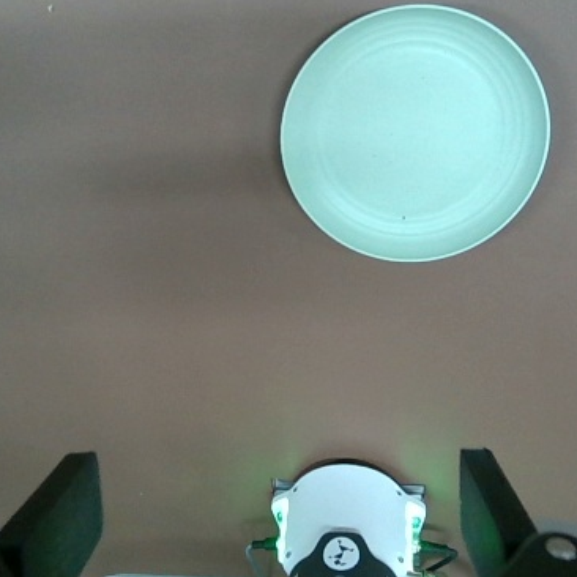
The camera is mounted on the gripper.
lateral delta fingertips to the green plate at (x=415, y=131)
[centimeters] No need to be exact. 10 cm right
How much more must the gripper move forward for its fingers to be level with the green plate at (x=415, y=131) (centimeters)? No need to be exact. 38 cm
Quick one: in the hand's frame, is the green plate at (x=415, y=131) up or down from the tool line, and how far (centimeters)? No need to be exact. 11 cm up
